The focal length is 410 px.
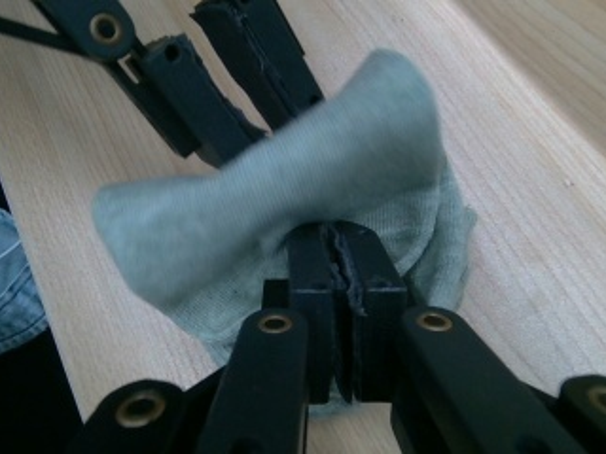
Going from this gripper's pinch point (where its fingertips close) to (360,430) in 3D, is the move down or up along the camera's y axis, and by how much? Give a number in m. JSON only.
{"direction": "down", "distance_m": 0.048}

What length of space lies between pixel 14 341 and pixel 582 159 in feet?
0.87

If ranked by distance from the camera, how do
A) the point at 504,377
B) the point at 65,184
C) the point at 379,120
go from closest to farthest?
the point at 504,377, the point at 379,120, the point at 65,184

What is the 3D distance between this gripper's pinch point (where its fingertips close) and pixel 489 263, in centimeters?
4.9

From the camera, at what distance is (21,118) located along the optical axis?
15.2 cm

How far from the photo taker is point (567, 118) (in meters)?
0.13

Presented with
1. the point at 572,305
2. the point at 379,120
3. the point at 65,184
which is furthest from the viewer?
the point at 65,184

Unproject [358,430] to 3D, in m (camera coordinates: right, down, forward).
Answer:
(0.015, 0.054, 0.109)

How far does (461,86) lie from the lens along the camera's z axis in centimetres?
14.0

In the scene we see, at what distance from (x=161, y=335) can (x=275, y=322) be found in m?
0.08

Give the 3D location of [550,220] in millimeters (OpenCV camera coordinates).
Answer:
(73, -2, 123)

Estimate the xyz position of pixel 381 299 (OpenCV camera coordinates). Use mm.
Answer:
(12, 11, 62)

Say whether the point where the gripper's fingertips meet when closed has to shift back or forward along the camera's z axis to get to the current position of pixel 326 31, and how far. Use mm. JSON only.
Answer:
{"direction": "forward", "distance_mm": 39}

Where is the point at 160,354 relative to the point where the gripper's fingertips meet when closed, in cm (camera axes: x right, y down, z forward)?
(-4.8, 3.1, 0.7)

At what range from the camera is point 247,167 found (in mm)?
75

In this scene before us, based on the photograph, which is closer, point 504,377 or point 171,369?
point 504,377

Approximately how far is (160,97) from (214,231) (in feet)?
0.10

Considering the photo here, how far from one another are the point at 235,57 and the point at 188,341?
8.0 centimetres

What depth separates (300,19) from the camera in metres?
0.15

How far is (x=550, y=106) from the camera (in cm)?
13.5

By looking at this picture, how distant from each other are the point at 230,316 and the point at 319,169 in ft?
0.13

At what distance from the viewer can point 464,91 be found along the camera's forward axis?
0.14 m

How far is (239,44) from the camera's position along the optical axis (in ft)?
0.30

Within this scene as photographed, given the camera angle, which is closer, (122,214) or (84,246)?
(122,214)

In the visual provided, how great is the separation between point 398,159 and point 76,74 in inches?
5.45

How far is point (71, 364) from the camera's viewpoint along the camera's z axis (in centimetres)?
12.1

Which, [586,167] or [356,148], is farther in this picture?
[586,167]
